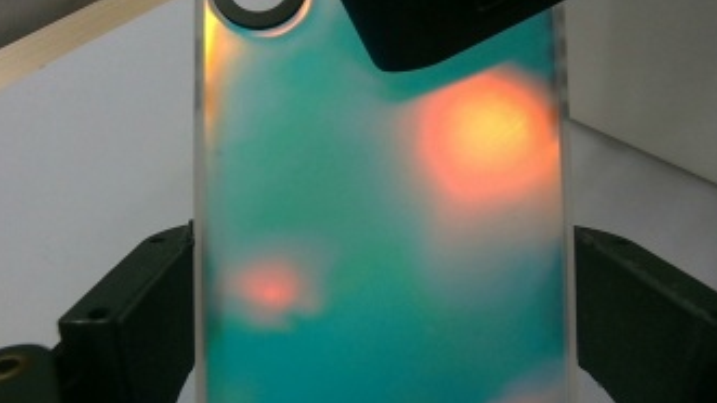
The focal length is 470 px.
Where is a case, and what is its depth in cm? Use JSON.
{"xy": [380, 284], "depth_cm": 8.1}
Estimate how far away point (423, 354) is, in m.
0.081
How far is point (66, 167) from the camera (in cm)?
27.5
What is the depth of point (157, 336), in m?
0.073
